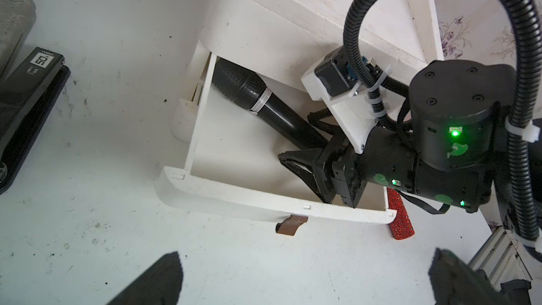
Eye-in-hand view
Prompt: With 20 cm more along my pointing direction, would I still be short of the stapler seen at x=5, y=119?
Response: no

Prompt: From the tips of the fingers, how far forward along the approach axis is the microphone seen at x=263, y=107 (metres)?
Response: 0.213 m or so.

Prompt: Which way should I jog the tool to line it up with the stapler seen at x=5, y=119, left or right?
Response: That's left.

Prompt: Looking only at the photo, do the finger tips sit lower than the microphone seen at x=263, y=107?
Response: Yes.

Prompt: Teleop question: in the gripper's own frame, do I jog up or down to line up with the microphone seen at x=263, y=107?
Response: The gripper should go down.

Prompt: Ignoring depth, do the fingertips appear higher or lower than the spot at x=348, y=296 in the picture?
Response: In the picture, the fingertips appear higher than the spot at x=348, y=296.

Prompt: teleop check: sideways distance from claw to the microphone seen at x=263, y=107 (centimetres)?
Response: Approximately 5.3 cm left.

